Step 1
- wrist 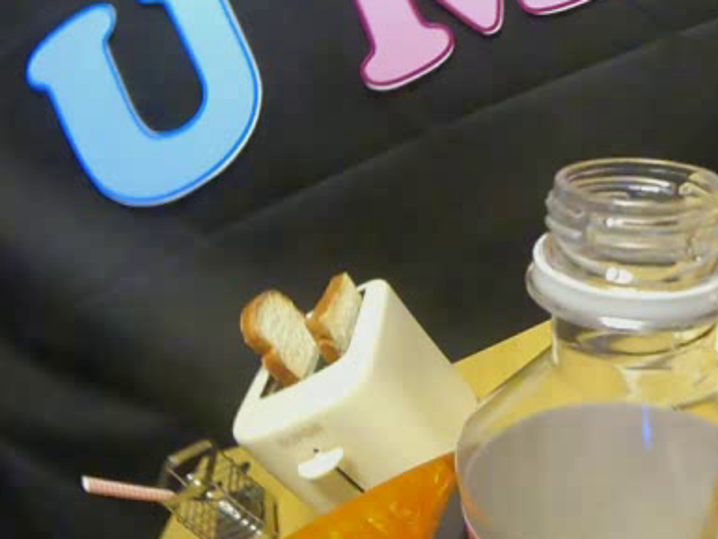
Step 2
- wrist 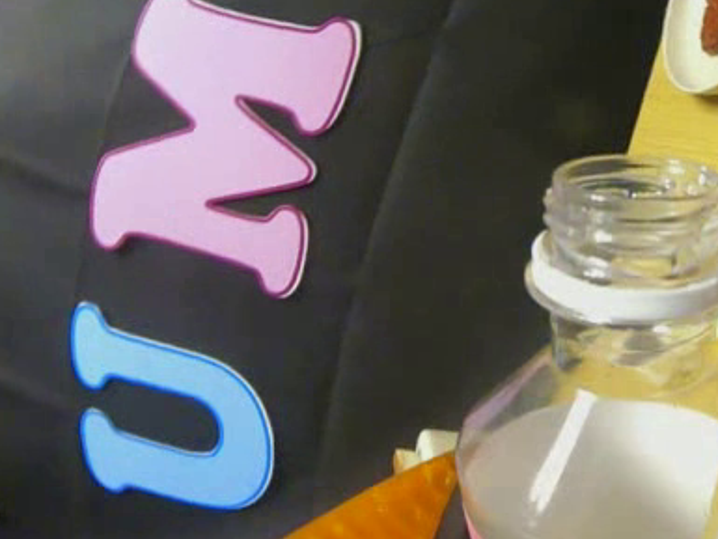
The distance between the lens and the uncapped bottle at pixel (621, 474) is 84 mm.
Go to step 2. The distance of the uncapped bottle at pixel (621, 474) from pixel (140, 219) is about 742 mm.
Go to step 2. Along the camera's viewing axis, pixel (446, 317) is 723 mm out.
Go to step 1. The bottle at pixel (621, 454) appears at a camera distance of 84 mm.
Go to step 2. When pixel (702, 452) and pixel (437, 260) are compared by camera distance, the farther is pixel (437, 260).
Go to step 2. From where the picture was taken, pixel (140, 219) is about 745 mm away.
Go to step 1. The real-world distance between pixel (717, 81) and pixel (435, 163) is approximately 370 mm.
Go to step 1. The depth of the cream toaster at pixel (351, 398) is 356 mm.
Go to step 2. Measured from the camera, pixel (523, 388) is 102 mm away.
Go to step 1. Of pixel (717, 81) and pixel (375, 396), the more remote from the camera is pixel (717, 81).
